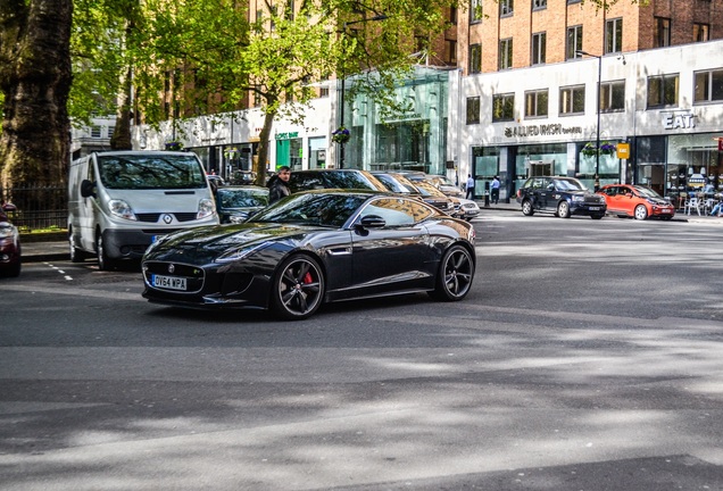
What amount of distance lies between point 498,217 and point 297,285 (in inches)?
1238

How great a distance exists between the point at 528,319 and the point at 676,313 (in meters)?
1.98

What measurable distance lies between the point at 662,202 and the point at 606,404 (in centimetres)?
3696

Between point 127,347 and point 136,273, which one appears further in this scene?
point 136,273

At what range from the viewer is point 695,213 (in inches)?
1869

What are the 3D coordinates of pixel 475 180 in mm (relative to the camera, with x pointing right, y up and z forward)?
(6842, 3915, 60719)

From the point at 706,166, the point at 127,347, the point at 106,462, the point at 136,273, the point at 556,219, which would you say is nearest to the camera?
the point at 106,462

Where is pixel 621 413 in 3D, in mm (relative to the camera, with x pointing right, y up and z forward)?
(1608, -1038, 6277)

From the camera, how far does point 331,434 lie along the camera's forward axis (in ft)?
18.5

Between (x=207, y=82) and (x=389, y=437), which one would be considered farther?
(x=207, y=82)

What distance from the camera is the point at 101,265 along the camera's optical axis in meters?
16.8

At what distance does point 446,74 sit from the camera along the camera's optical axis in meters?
61.9

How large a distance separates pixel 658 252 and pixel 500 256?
11.1ft

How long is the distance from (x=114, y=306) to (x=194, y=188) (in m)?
5.98

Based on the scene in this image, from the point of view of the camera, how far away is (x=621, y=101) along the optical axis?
5097 centimetres

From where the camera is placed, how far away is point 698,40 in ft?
173

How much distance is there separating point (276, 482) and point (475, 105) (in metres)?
57.1

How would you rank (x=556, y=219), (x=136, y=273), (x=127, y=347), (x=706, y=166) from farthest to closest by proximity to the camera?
(x=706, y=166), (x=556, y=219), (x=136, y=273), (x=127, y=347)

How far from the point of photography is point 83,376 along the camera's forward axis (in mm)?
7375

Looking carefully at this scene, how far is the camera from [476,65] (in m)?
61.2

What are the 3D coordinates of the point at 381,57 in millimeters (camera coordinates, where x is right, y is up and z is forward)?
(819, 7742, 41719)

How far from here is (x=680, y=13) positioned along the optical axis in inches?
2024
